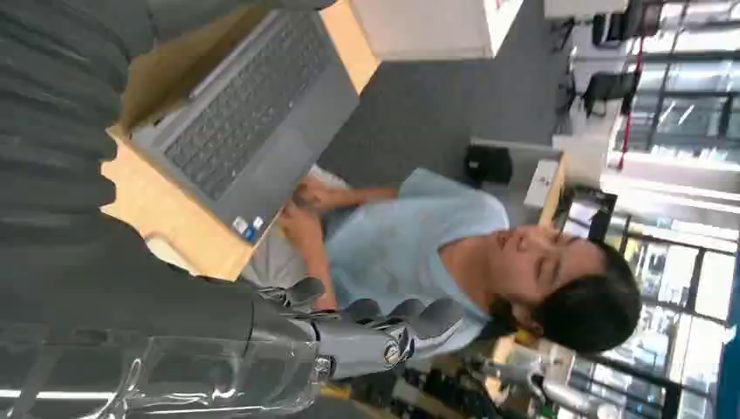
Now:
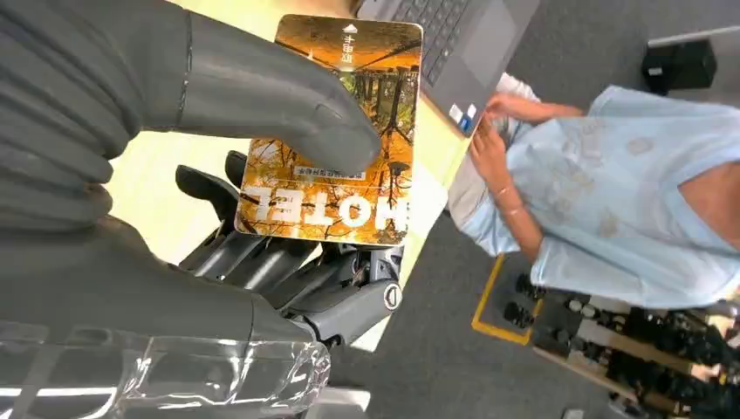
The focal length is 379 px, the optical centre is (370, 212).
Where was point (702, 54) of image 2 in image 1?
[503, 159]
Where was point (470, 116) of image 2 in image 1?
[256, 227]
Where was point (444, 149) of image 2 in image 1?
[226, 256]
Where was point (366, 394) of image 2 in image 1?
out of view
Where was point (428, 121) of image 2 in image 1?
[209, 231]
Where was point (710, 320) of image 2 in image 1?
[485, 382]
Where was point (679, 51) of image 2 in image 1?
[489, 153]
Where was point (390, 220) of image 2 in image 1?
out of view
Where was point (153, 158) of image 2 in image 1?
out of view
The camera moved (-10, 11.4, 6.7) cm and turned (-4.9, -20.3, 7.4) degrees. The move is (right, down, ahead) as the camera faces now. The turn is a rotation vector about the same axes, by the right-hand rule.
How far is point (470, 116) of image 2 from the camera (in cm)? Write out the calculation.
In image 1: (256, 227)
Lens distortion: small
Corrected for the turn = (256, 227) rotated by (4.9, 20.3, -7.4) degrees = (394, 200)
Parallax in y = 200 − 116 = 84 px
Pixels from centre = 200 − 212 = -12 px
Depth = (focal length × move down − pixels from centre × move ahead) ÷ parallax = (379 × 11.4 − (-12) × 6.7) ÷ 84 = (4320.6 − (-80.4)) ÷ 84 = 4401 ÷ 84 = 52.4 cm
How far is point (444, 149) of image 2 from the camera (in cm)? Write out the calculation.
In image 1: (226, 256)
Lens distortion: small
Corrected for the turn = (226, 256) rotated by (4.9, 20.3, -7.4) degrees = (371, 230)
Parallax in y = 230 − 149 = 81 px
Pixels from centre = 230 − 212 = 18 px
Depth = (focal length × move down − pixels from centre × move ahead) ÷ parallax = (379 × 11.4 − 18 × 6.7) ÷ 81 = (4320.6 − 120.6) ÷ 81 = 4200 ÷ 81 = 51.9 cm
